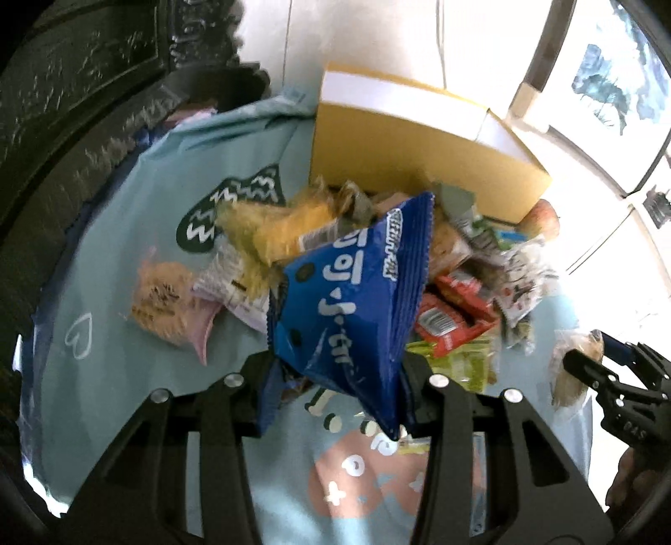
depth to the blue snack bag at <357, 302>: 7.9 centimeters.
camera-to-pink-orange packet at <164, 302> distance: 17.9 centimeters.
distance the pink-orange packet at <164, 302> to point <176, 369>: 5.7 centimeters.
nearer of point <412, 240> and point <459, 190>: Point <412, 240>.
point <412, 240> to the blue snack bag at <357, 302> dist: 2.7 centimeters.
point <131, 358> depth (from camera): 16.5 centimeters.
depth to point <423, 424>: 6.0 centimeters.
